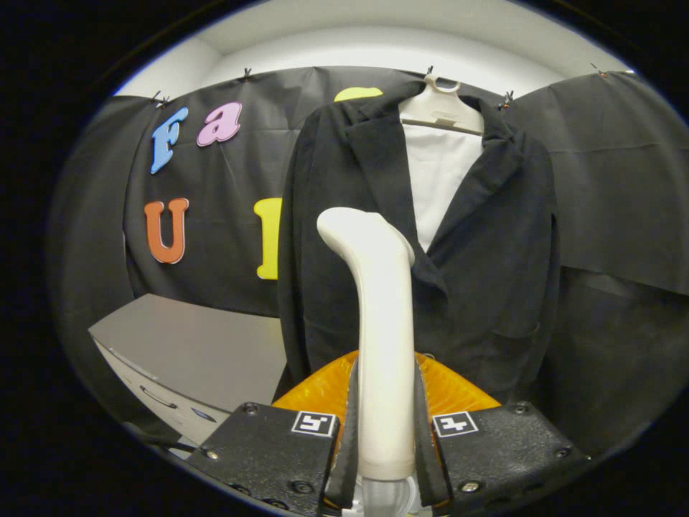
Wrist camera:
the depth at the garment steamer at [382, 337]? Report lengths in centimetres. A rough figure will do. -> That's 11 cm.
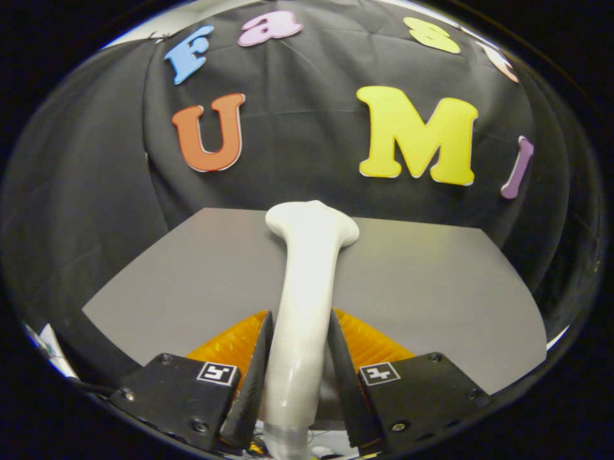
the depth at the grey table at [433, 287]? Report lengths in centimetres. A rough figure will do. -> That's 18 cm.
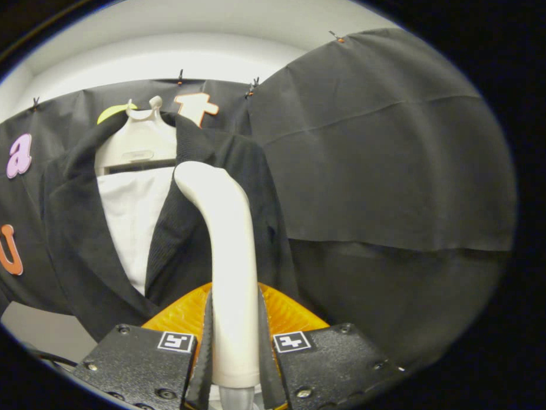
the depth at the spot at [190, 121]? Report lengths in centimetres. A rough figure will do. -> That's 25 cm.
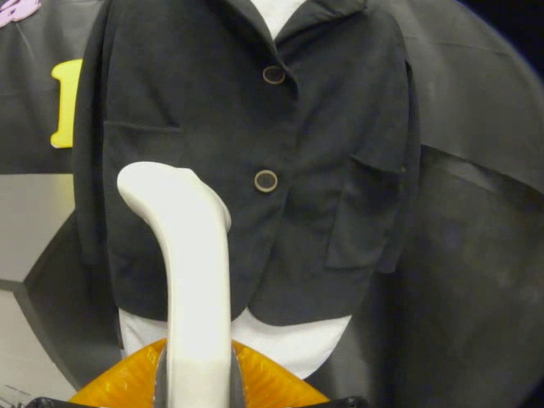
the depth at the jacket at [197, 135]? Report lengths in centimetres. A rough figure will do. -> That's 23 cm.
